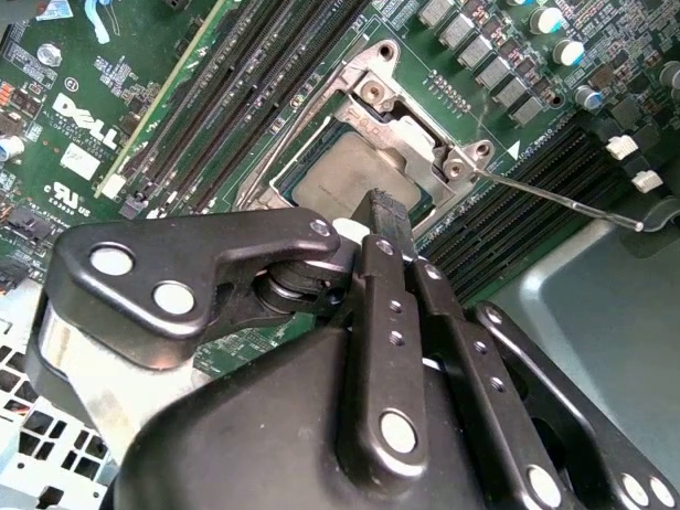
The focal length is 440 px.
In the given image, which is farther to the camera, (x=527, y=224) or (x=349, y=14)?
(x=527, y=224)

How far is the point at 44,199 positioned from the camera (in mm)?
191

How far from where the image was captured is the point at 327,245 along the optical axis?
0.11m

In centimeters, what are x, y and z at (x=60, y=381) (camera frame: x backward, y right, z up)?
(-7.5, -4.8, -2.2)

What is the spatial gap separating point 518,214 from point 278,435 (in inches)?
6.43

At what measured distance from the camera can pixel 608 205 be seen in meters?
0.19

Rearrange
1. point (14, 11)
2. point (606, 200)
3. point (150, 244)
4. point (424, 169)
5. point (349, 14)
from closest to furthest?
point (150, 244) → point (14, 11) → point (349, 14) → point (424, 169) → point (606, 200)

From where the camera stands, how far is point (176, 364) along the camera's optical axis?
0.07m

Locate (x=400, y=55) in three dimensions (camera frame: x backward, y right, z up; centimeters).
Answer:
(-15.9, 2.2, 7.3)

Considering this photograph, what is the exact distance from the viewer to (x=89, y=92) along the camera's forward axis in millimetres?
166

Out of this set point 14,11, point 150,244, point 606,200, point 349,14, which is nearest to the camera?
point 150,244

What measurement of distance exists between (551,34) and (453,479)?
6.07 inches

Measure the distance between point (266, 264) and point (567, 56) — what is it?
0.13 m

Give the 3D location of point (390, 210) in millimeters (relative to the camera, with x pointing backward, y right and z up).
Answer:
(-150, 17, 15)

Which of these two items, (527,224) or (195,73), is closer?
(195,73)

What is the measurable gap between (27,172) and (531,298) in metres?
0.23

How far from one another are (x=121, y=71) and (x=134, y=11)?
2.2 cm

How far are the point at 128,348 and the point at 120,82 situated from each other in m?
0.14

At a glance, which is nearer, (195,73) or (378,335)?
(378,335)

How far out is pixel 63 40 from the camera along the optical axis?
0.16 m

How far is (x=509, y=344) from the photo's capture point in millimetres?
108

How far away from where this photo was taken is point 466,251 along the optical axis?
0.20 metres

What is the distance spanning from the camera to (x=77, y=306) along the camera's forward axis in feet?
0.22
